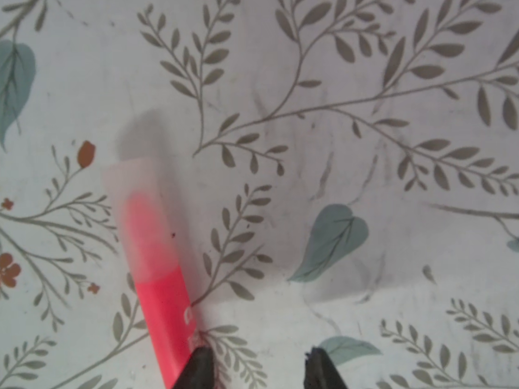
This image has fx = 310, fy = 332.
Turn the image a quarter turn counterclockwise. Which of the pink pen at (158, 285) or the translucent cap at (138, 187) would then be further right? Answer: the pink pen
If I poke the pink pen at (158, 285) on its left side, will it slide toward the centre of the photo? Answer: yes
If the gripper visits the translucent cap at (138, 187) and then comes home, is the homeward part of the trip rightward as seen from the wrist camera? Answer: yes
